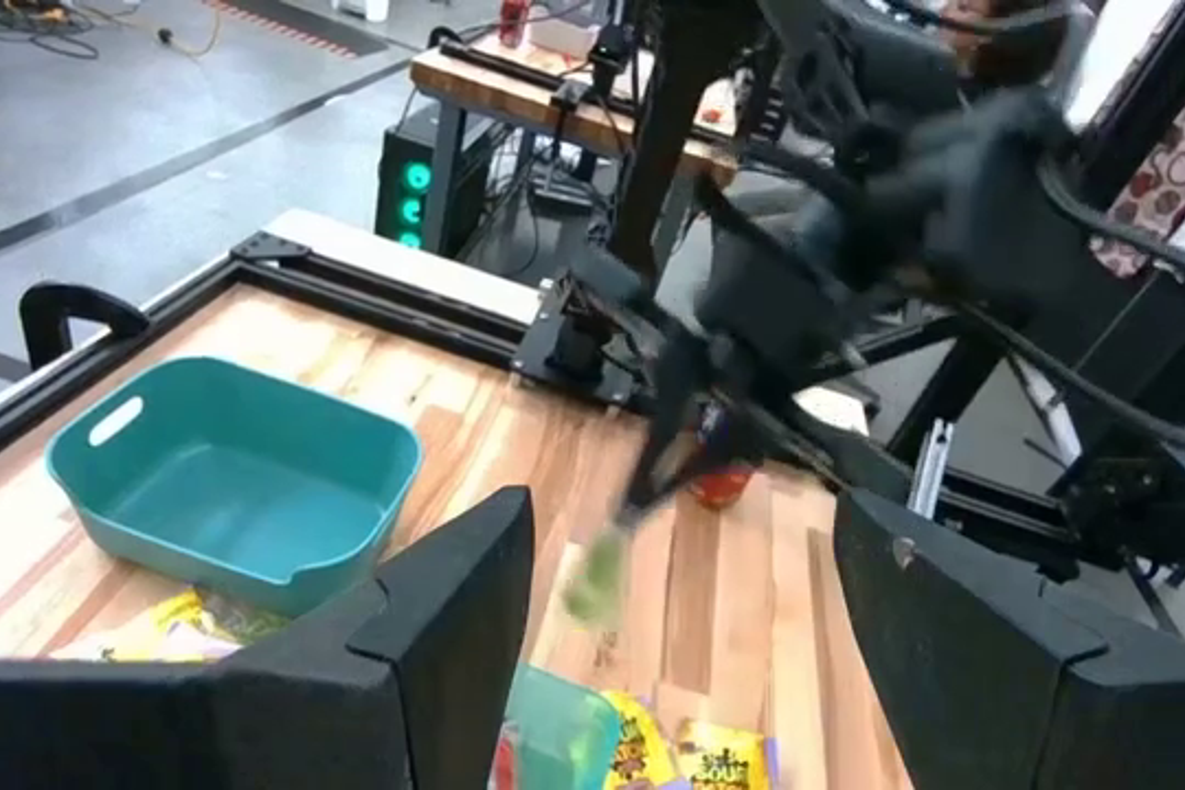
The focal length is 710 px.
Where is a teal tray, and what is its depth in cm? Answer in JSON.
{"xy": [235, 479], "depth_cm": 53.9}
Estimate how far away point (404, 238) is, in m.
2.283
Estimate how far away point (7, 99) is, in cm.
270.2
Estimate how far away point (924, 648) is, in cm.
8.0
